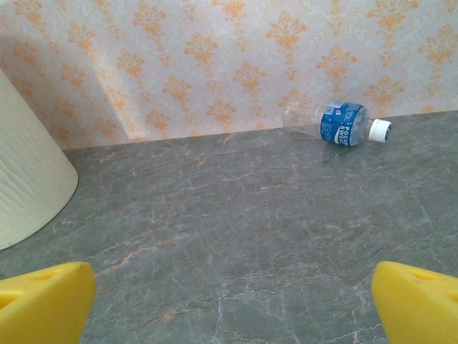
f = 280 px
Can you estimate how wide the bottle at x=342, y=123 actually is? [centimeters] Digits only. 6.1
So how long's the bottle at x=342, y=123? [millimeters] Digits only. 162
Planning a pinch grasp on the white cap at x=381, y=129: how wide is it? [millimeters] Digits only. 27
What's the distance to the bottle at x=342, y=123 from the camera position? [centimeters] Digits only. 40.0
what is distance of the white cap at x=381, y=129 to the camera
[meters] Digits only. 0.384
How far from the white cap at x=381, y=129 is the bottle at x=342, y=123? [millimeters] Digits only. 51
